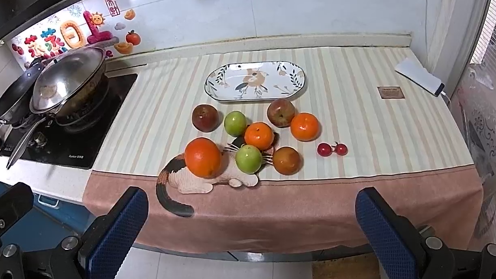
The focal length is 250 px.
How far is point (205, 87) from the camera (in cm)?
68.7
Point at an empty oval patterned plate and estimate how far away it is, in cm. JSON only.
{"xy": [212, 87], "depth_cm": 70.2}
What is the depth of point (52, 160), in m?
0.616
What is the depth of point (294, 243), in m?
0.502
